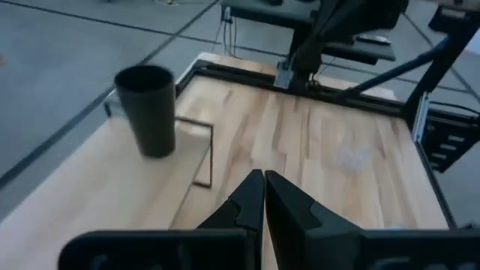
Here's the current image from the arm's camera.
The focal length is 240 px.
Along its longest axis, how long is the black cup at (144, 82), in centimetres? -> 12.0
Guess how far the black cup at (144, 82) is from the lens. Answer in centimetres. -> 31.1
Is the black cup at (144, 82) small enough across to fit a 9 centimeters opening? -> yes
